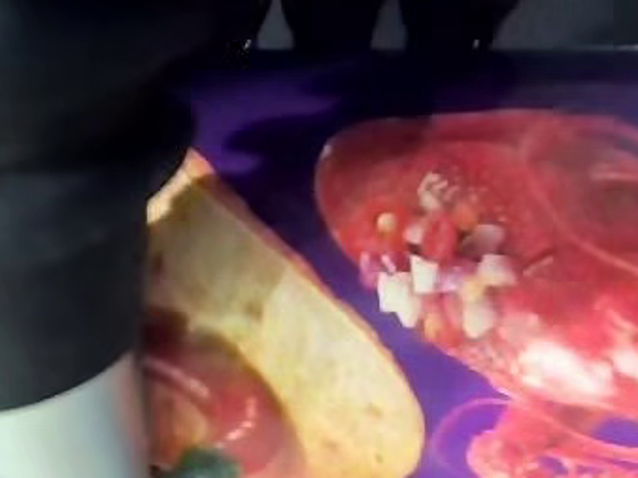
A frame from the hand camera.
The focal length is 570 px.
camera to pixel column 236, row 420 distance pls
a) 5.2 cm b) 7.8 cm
b
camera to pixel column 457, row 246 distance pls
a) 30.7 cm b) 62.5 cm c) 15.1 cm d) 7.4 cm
d
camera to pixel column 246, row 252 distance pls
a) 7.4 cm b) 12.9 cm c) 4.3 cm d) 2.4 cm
a
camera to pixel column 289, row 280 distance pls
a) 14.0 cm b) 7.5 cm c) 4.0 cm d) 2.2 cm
b
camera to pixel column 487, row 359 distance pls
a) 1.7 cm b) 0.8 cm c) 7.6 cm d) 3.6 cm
c
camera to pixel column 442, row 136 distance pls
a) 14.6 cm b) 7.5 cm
b
